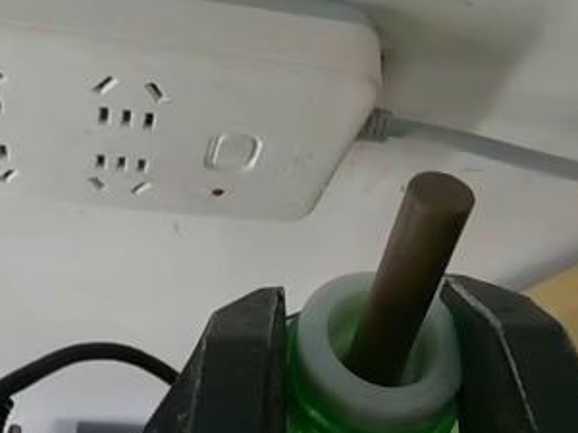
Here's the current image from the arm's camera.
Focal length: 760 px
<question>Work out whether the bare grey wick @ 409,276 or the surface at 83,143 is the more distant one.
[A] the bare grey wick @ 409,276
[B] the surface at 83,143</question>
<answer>B</answer>
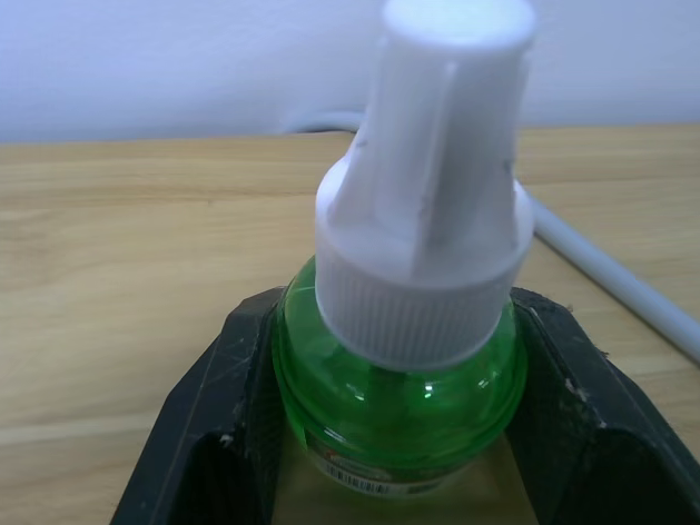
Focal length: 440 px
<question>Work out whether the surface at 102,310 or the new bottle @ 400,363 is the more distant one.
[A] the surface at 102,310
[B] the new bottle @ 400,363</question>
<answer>A</answer>
